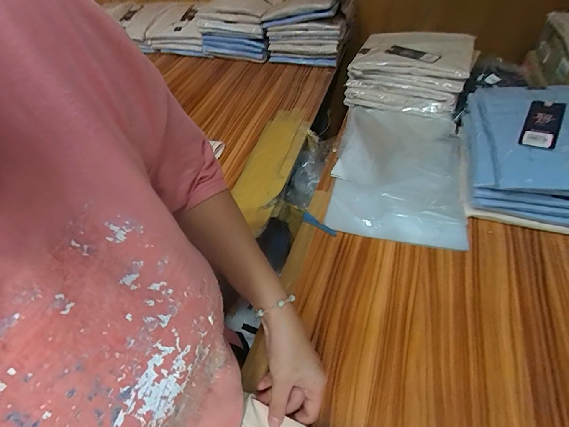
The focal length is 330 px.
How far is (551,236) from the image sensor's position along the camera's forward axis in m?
0.530

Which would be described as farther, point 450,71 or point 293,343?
point 450,71

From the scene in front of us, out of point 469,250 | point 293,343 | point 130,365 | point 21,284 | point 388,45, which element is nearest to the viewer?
point 21,284

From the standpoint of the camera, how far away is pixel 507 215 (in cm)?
53.9

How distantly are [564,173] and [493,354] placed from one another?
0.269 metres

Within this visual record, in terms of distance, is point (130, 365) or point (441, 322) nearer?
point (130, 365)

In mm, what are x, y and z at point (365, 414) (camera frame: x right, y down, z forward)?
(96, 238, 389)

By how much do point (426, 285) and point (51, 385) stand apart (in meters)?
0.464

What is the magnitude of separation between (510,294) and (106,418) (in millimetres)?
501

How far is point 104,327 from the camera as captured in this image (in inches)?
6.46

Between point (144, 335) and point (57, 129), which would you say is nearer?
point (57, 129)

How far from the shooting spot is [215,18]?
102.1 cm

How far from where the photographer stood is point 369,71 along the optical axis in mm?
778

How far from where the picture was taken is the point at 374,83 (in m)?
0.788

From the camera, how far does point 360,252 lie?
53.3 cm

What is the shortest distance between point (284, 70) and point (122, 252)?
100.0cm

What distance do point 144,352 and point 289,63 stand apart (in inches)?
39.97

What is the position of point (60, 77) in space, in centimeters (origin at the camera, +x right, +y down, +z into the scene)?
(-10.7, -6.5, 15.7)

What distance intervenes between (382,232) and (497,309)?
0.653 feet

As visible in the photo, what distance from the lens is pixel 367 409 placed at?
0.393m

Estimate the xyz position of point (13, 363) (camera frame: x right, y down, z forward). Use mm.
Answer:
(-117, 64, 141)

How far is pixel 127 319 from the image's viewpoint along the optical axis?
172 millimetres

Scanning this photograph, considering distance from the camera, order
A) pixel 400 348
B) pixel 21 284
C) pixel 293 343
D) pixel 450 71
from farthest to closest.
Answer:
pixel 450 71 → pixel 400 348 → pixel 293 343 → pixel 21 284
